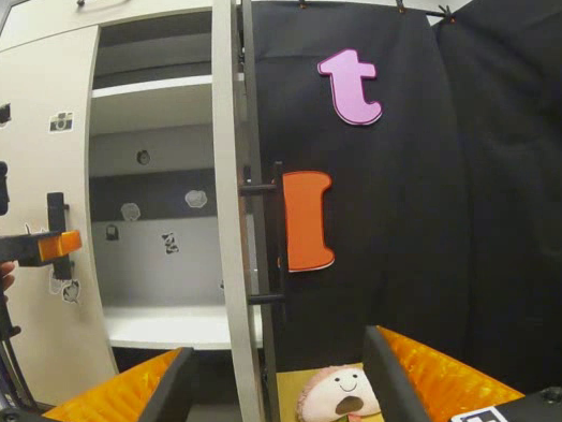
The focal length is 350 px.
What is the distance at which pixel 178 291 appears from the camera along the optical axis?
1.271ft

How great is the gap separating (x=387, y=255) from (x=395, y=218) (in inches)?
2.36

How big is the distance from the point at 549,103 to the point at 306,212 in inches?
14.98

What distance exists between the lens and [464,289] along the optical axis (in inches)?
18.84

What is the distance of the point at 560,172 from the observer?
32.8cm

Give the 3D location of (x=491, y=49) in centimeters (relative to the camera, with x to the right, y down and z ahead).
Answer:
(33.0, -27.9, 40.4)

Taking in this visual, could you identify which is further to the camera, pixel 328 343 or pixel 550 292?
pixel 328 343

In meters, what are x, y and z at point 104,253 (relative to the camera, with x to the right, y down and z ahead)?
(-0.213, 0.061, 0.375)

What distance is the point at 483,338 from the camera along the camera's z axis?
44.3 cm

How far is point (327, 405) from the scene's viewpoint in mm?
316

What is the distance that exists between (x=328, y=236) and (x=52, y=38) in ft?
1.398

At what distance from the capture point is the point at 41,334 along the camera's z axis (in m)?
0.227

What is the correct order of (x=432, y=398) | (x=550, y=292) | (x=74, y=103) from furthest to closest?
1. (x=550, y=292)
2. (x=74, y=103)
3. (x=432, y=398)

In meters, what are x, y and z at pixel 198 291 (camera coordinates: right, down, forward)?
(-0.097, 0.109, 0.391)

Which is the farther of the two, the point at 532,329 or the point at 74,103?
the point at 532,329

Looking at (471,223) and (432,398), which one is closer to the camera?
(432,398)

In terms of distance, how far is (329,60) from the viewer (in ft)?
1.538

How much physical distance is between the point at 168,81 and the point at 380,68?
365 mm

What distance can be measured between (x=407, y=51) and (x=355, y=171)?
10.09 inches

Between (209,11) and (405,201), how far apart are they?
1.236ft

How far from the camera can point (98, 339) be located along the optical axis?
0.233m

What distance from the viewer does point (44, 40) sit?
22.4 cm

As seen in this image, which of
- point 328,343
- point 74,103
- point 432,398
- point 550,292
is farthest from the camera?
point 328,343
